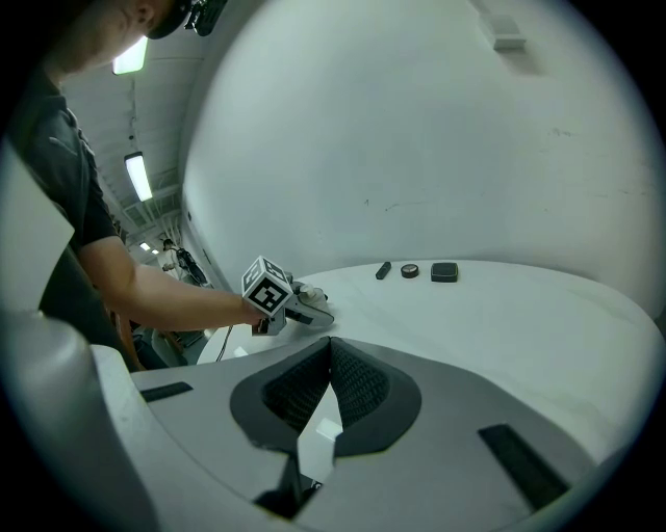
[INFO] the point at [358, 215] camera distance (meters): 0.52
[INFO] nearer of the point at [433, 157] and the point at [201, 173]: point at [433, 157]
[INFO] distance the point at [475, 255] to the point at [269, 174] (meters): 0.86
